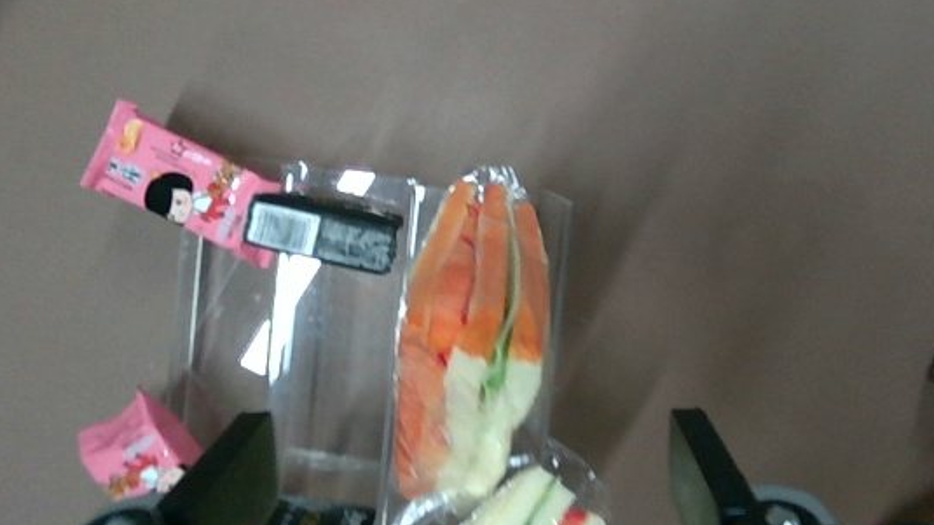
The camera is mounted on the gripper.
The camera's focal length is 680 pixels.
Euclidean distance to the sandwich at pixel (x=480, y=344) from fingertips (inches) = 2.5
